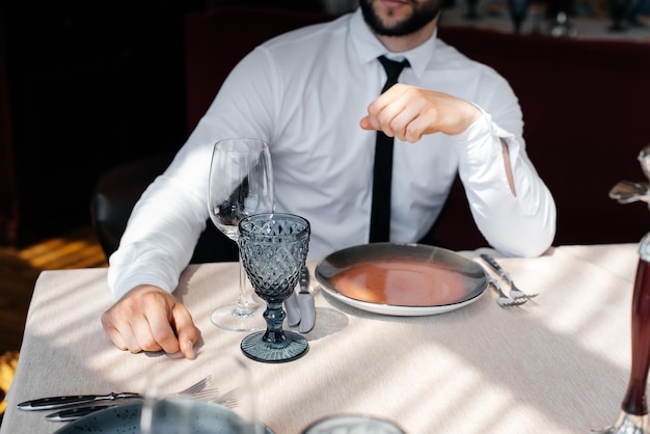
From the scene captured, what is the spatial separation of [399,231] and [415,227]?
0.04 meters

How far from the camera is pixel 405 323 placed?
1084mm

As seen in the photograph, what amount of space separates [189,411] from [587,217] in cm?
190

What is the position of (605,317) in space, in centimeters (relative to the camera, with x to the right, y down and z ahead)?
(39, 14, 114)

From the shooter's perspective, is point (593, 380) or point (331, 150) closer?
point (593, 380)

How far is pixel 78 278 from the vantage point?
47.1 inches

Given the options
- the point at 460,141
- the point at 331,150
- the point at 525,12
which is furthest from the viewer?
the point at 525,12

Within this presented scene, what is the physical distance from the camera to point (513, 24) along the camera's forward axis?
4.54 metres

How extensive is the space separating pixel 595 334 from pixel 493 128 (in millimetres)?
528

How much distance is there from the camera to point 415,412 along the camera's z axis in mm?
873

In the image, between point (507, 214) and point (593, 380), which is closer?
point (593, 380)

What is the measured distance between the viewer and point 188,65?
7.59 feet

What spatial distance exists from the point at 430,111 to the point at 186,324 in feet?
1.84

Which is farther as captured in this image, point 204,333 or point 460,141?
point 460,141

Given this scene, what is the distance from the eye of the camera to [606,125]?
2.14 meters

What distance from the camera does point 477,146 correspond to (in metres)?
1.51

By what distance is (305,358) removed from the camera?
98 centimetres

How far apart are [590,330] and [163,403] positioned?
731 mm

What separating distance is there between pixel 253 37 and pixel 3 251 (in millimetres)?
1663

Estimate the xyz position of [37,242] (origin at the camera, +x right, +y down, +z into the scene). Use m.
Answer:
(-1.18, 0.10, 3.43)

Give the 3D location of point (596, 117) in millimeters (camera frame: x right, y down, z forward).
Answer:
(700, -256, 2145)

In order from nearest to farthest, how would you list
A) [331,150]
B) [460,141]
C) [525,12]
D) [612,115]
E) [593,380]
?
[593,380] → [460,141] → [331,150] → [612,115] → [525,12]

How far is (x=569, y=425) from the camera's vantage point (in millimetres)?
865
